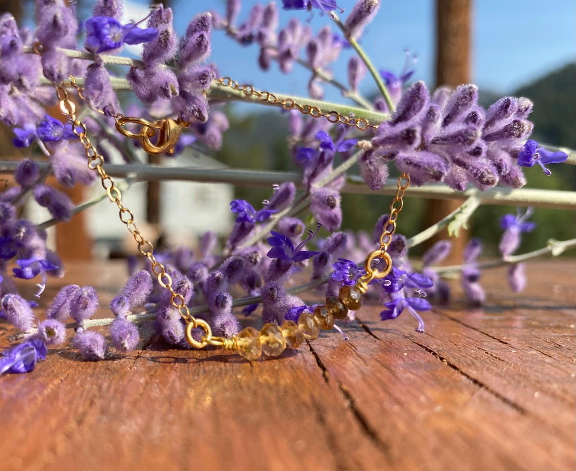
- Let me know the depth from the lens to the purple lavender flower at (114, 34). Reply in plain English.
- From where the picture was taken, the purple lavender flower at (114, 34) is about 11.8 cm away.
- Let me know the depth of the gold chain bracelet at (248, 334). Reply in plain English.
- From where the picture was taken, the gold chain bracelet at (248, 334) is about 12.0 cm away.
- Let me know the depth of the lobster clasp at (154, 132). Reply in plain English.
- From where the picture was taken, the lobster clasp at (154, 132) is about 13.3 cm away.
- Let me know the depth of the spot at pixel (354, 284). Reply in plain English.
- From where the picture was taken, the spot at pixel (354, 284) is about 12.8 cm away.
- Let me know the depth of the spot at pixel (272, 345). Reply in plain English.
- From where the picture was taken, the spot at pixel (272, 345) is about 11.9 cm away.
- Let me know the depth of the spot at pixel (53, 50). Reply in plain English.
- From where the picture was taken, the spot at pixel (53, 50) is about 11.9 cm away.
